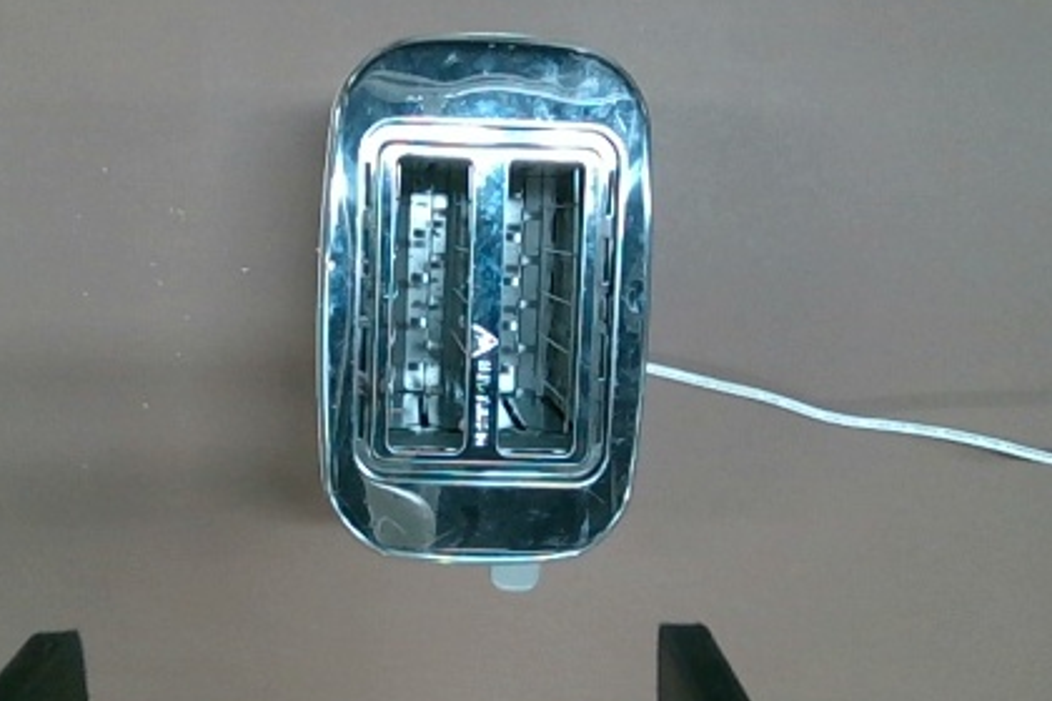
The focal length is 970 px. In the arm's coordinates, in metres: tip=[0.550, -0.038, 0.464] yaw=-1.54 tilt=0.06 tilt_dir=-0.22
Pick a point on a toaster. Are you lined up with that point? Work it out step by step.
Toaster: pixel (489, 354)
Where the gripper would land: (400, 366)
Offset right in the image ≈ 0.042 m
Offset up in the image ≈ 0.014 m
Image right, in the arm's axes = (cos(yaw), sin(yaw)) = (cos(-1.54), sin(-1.54)) = (0.031, -1.000)
Image up, in the arm's axes = (-sin(yaw), cos(yaw)) = (1.000, 0.031)
Move = offset right · image right + offset up · image up = 0.042 · (0.031, -1.000) + 0.014 · (1.000, 0.031) = (0.015, -0.042) m
Target = tip + move = (0.550, -0.038) + (0.015, -0.042) = (0.565, -0.080) m
Distance to move = √(0.015² + (-0.042)²) = 0.045 m
Lined up (within 0.02 m)? 0.045 ≥ 0.02, so no
